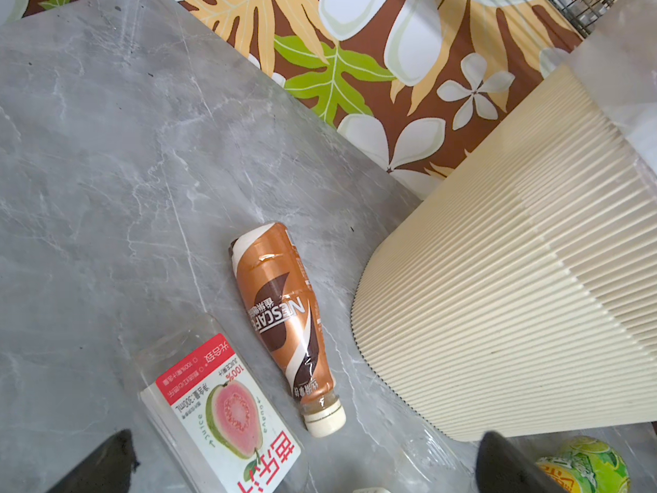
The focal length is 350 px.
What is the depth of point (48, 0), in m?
0.412
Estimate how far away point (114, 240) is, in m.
0.280
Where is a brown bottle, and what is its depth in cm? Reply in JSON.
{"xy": [275, 288], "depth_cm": 27.3}
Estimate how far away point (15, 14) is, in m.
0.383
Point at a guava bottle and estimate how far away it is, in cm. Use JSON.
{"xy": [230, 441], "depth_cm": 20.8}
